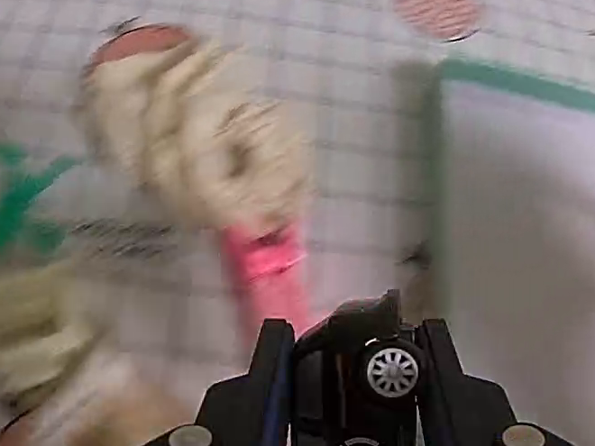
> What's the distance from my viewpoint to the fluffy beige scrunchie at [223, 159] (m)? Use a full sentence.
From where the picture was taken, the fluffy beige scrunchie at [223, 159] is about 0.241 m away.
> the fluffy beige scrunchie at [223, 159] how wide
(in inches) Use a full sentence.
Width-wise, the fluffy beige scrunchie at [223, 159] comes in at 2.4 in.
